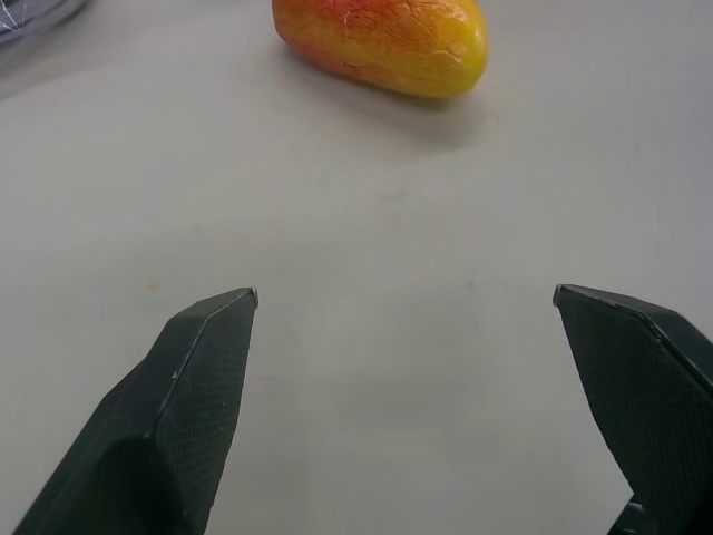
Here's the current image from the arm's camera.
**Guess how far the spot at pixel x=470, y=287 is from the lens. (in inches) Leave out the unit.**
5.5

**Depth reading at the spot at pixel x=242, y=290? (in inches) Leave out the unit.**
3.8

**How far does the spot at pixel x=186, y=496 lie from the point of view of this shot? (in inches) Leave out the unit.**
2.4

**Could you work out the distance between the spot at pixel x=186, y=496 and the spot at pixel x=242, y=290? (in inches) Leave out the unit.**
1.8

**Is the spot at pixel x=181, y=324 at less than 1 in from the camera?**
no

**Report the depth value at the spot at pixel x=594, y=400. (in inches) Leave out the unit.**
3.3

